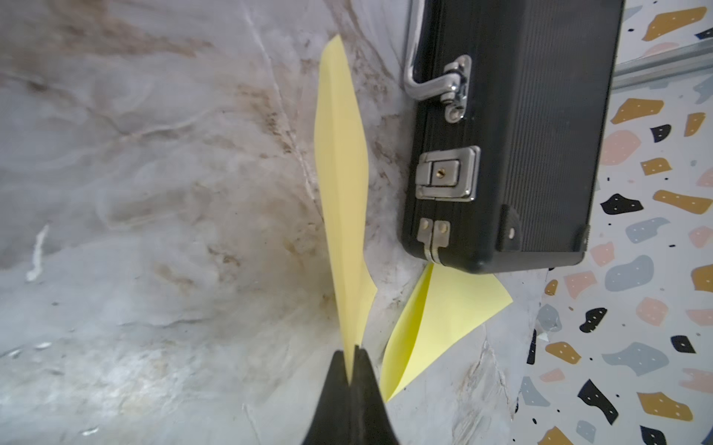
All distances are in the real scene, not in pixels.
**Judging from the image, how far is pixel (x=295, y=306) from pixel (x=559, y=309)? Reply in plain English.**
Estimated: 47.0 cm.

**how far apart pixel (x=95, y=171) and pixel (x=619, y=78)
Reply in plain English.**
Estimated: 66.3 cm.

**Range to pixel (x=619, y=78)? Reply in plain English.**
Pixel (x=619, y=78) sits about 41.5 cm away.

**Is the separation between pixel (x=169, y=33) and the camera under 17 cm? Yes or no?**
Yes

